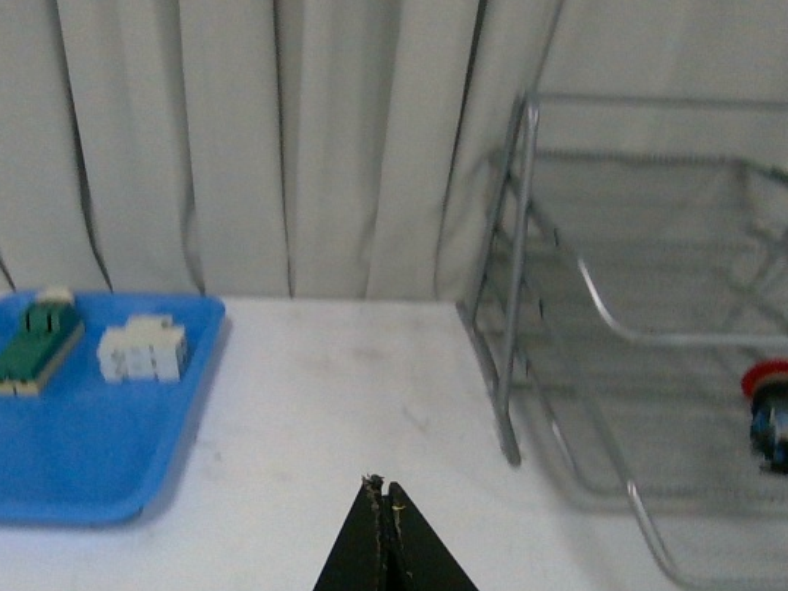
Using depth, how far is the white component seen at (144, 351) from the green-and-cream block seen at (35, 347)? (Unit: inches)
4.4in
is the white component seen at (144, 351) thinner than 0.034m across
No
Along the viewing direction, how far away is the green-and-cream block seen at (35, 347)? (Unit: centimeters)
58.0cm
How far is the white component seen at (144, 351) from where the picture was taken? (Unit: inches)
22.4in
